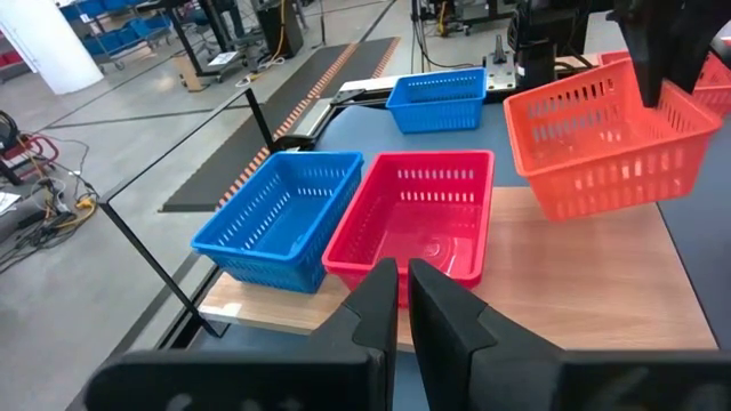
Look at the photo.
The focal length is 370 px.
How far does the camera sit from the plank at (594,274)? Roughly is fine.
=> 29 cm
How far does the camera sit from point (39,211)? Roughly is fine.
=> 263 cm
How far does the camera sit from point (72,305)? Roughly is fine.
=> 180 cm
